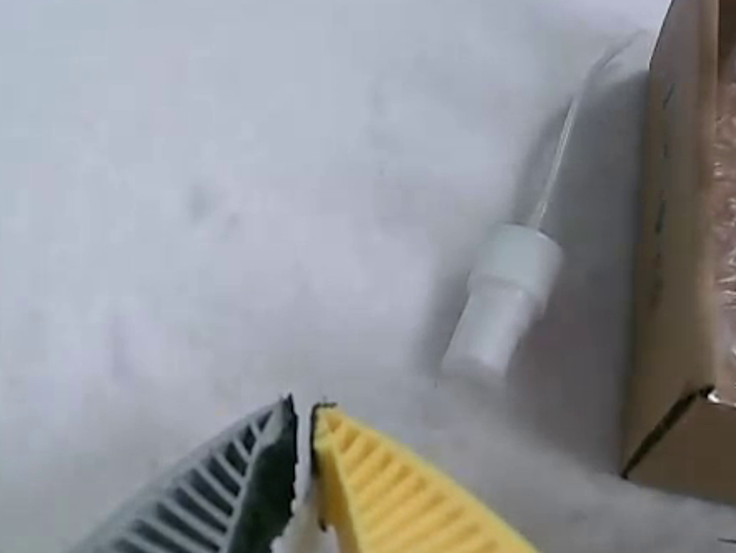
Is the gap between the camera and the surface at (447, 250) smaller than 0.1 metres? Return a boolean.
False
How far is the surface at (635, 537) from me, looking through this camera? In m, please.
About 0.174 metres.
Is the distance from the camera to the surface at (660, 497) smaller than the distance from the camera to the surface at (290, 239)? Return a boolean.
True
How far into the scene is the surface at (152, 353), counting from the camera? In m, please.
About 0.204 metres.
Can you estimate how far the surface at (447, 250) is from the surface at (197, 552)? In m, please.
About 0.136 metres.
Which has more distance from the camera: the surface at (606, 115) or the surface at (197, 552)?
The surface at (606, 115).
